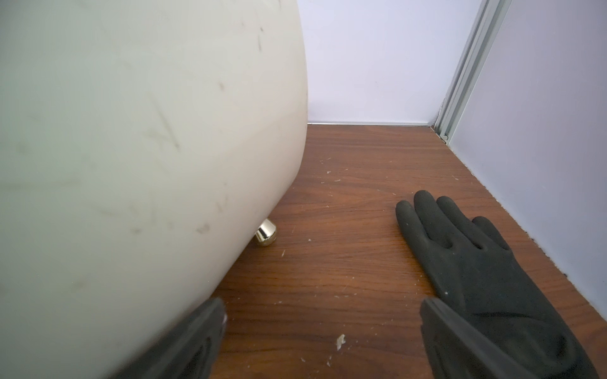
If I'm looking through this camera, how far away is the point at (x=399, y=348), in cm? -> Approx. 15.9 centimetres.
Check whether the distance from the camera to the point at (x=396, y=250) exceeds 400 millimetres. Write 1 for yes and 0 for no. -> 0
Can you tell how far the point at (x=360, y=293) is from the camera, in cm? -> Approx. 19.0 centimetres.
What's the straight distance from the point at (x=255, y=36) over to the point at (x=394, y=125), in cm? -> Approx. 42.4 centimetres.
